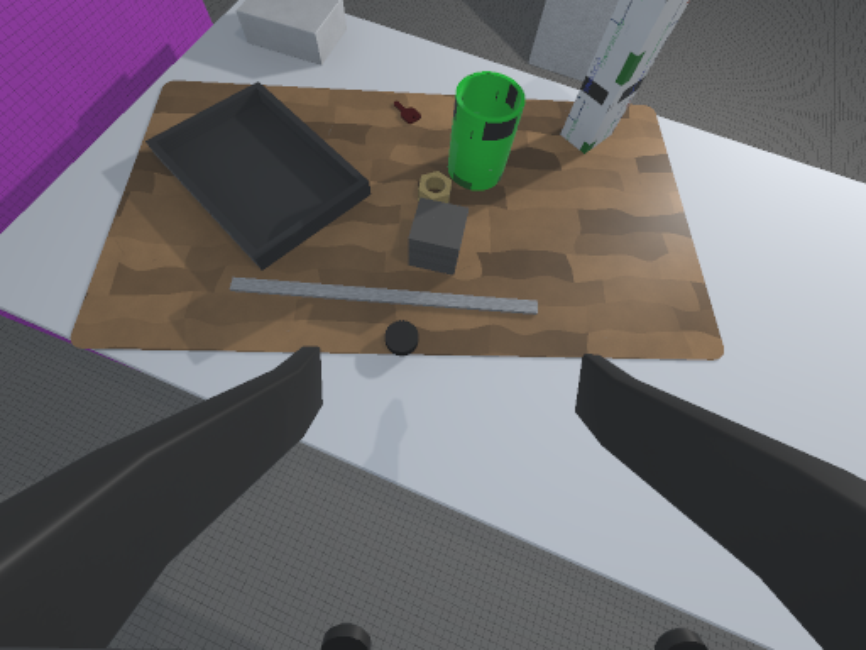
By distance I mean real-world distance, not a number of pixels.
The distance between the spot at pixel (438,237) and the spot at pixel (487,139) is 0.105 m.
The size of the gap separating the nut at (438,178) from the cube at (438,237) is 0.025 m.
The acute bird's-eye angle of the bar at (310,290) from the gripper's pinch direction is 2 deg.
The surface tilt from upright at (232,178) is 90 deg.
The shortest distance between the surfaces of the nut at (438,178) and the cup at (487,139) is 0.013 m.
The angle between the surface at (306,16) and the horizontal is 0 deg.
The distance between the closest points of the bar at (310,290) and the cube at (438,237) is 0.022 m.
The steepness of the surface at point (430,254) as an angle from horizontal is 90 deg.
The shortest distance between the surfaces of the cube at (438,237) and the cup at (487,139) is 0.061 m.
